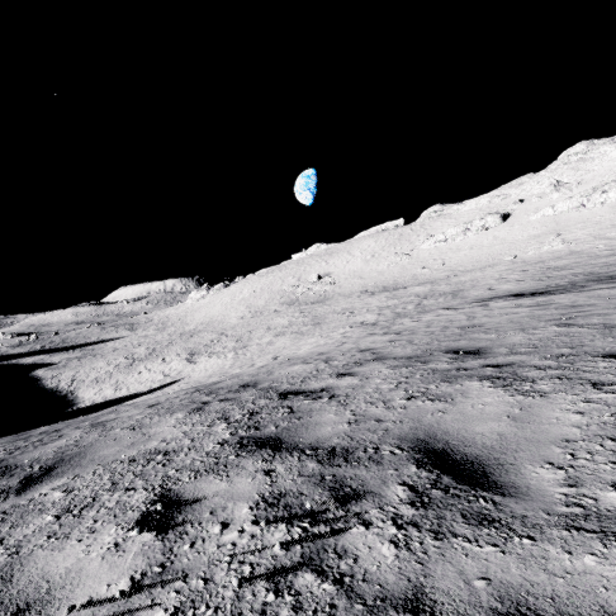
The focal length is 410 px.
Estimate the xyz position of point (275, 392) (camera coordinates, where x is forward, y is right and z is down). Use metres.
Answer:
(6.39, -0.50, 1.35)

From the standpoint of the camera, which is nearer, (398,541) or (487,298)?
(398,541)

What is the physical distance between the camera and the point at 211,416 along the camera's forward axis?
542cm

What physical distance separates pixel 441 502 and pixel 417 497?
146 mm

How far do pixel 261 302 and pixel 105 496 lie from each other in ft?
211

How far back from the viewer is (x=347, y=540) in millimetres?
1985

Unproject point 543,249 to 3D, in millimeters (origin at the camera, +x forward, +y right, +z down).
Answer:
(41213, 24246, -5943)

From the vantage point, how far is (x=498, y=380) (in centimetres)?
427

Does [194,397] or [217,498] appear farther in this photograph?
[194,397]

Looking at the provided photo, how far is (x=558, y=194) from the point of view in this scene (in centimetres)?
5420

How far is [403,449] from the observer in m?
3.00

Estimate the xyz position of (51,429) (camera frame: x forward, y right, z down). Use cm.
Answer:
(943, -588, 281)

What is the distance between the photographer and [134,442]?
484 cm

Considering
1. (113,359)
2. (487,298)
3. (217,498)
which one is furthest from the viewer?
(113,359)

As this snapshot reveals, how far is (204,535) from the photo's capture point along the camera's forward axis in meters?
2.28

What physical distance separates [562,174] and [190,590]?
240 ft

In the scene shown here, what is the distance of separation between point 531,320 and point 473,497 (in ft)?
25.9

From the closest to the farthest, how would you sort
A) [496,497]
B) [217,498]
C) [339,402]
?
[496,497] → [217,498] → [339,402]

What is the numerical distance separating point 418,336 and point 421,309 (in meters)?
14.9

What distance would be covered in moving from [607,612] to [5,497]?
461cm

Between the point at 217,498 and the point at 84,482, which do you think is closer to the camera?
the point at 217,498

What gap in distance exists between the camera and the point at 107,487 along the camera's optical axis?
345cm

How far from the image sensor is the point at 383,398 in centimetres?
447
